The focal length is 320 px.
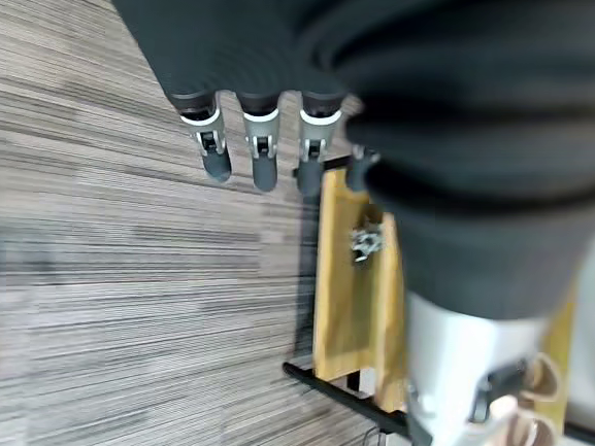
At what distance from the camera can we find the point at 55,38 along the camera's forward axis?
52.9cm

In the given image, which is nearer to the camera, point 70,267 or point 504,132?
point 504,132

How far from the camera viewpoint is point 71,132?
21.33 inches

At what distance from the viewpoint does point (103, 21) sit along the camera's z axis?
1.871 feet

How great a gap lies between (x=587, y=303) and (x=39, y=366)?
3.133ft

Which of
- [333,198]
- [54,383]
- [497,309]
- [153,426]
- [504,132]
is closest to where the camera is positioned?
[504,132]

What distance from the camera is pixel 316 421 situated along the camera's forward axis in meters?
0.902

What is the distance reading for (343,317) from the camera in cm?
81.8

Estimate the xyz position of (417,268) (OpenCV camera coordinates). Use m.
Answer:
(0.028, 0.011, 0.075)

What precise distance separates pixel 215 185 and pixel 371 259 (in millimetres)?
446

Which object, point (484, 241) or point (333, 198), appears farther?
point (333, 198)

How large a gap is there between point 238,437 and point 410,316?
830 mm

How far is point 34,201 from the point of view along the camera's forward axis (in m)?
0.511

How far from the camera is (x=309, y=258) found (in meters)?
0.881

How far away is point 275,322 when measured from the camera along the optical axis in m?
0.807

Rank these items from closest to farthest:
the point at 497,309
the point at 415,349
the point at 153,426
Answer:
the point at 497,309 < the point at 415,349 < the point at 153,426

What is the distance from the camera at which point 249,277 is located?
757mm

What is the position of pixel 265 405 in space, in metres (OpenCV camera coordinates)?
(-0.080, 0.460, 0.789)

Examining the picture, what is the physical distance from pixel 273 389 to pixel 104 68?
30.52 inches

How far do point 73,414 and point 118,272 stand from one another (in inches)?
9.60

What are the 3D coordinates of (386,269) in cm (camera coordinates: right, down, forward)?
(18.8, 9.9, 67.0)

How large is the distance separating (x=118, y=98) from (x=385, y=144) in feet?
2.133

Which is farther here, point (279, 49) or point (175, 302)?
point (175, 302)
